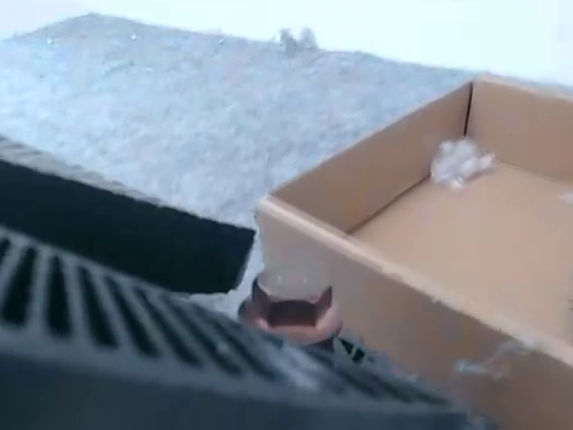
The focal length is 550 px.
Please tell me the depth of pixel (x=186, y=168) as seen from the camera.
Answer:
33.8 cm.
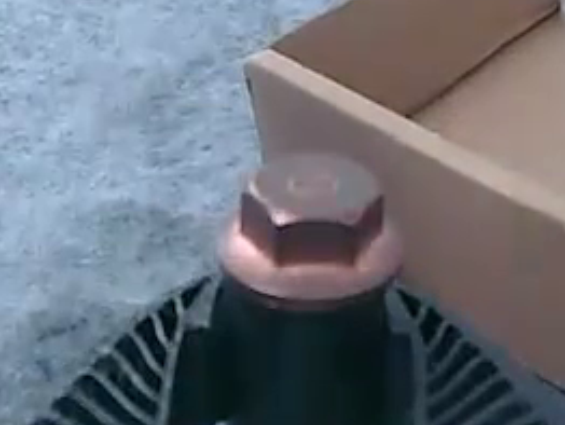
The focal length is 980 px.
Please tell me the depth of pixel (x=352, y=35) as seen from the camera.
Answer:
22.3 cm.
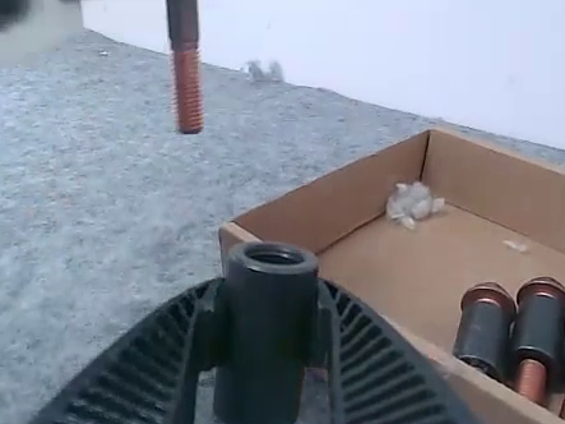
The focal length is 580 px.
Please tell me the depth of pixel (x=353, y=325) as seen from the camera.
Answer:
10.9 cm.
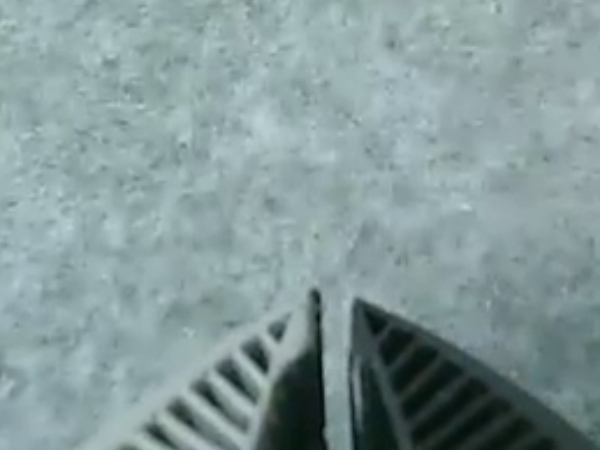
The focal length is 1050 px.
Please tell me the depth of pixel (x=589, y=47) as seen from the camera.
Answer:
19.3 cm.
